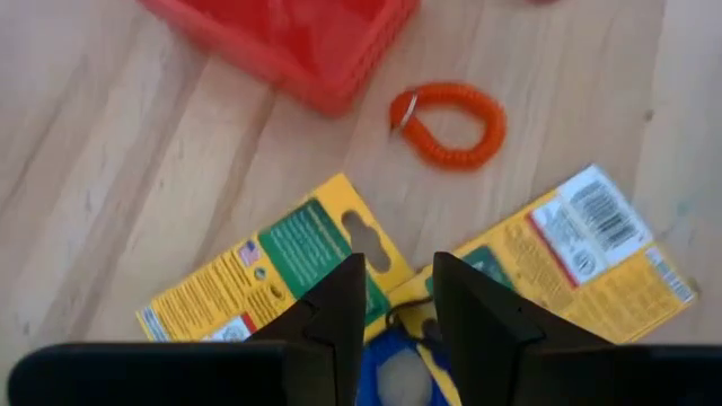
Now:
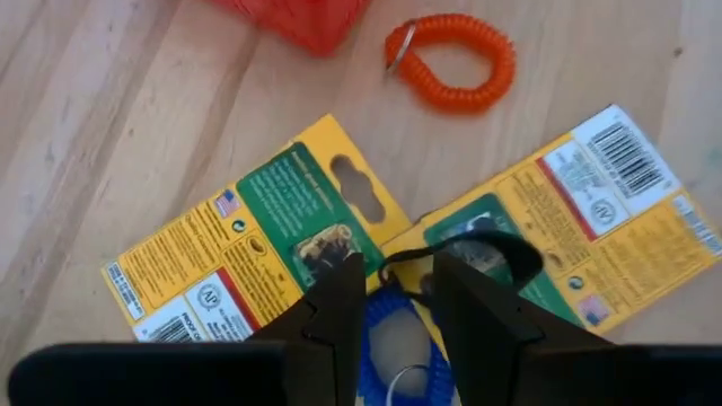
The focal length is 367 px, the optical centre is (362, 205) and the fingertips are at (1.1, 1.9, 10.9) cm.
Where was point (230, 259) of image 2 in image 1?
[252, 304]
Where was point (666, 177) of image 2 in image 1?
[639, 231]
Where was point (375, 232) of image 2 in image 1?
[382, 280]
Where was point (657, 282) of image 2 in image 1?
[633, 326]
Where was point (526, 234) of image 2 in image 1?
[516, 282]
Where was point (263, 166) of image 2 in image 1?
[282, 219]
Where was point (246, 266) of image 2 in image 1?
[267, 311]
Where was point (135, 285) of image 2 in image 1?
[167, 328]
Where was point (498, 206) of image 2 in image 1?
[491, 257]
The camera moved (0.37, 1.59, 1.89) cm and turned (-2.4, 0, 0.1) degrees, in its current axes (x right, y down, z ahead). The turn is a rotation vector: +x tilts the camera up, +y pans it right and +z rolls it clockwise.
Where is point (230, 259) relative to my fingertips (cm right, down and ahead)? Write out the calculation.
Same point in image 1: (252, 304)
Lens distortion: small
Without the rotation = (252, 304) rotated by (2.4, 0, -0.1) degrees = (253, 288)
Disparity in y = 288 - 259 = 29 px
Pixels from centre = 288 - 205 = 83 px
Depth = (focal length * move down - pixels from centre * move ahead) / disparity = (367 * 1.59 - 83 * 1.89) / 29 = (583.53 - 156.87) / 29 = 426.66 / 29 = 14.7 cm
Right of the camera = (x - centre x) * depth / focal length = (230 - 362) * 14.7 / 367 = -5.3 cm
Down from the camera = (y - centre y) * depth / focal length = (259 - 205) * 14.7 / 367 = 2.2 cm
Offset = (right, down, depth) - fingertips = (-5.3, 2.2, 14.7) - (1.1, 1.9, 10.9) = (-6.4, 0.3, 3.8) cm
Is that point where the fingertips would close? no
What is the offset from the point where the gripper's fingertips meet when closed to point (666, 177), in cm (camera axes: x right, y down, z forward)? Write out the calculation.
Same point in image 1: (639, 231)
Lens distortion: small
Without the rotation = (639, 231) rotated by (2.4, 0, -0.1) degrees = (638, 215)
Disparity in y = 215 - 177 = 38 px
Pixels from centre = 215 - 205 = 10 px
Depth = (focal length * move down - pixels from centre * move ahead) / disparity = (367 * 1.59 - 10 * 1.89) / 38 = (583.53 - 18.9) / 38 = 564.63 / 38 = 14.9 cm
Right of the camera ~ 12.5 cm
Down from the camera ~ -1.1 cm
Offset = (right, down, depth) - fingertips = (12.5, -1.1, 14.9) - (1.1, 1.9, 10.9) = (11.4, -3.0, 4.0) cm
Is that point where the fingertips would close? no
